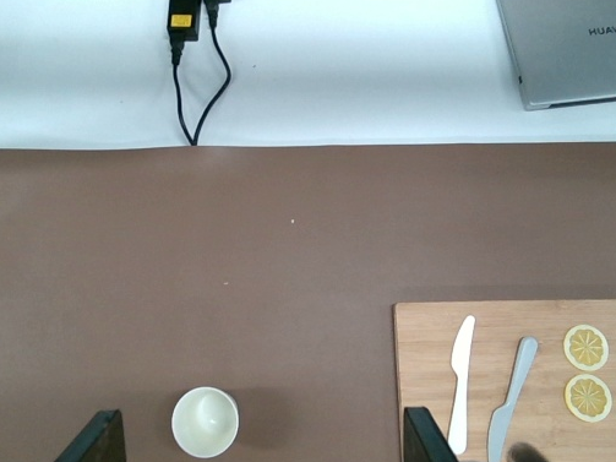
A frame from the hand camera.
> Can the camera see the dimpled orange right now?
Nope.
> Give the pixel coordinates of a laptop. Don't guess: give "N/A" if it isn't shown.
(592, 33)
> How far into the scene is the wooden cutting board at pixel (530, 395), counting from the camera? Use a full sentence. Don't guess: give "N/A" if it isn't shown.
Relative to the camera, the wooden cutting board at pixel (530, 395) sits at a depth of 60.3 centimeters.
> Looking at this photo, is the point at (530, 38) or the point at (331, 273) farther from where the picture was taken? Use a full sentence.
Comparing the point at (530, 38) with the point at (331, 273), the object at greater depth is the point at (530, 38).
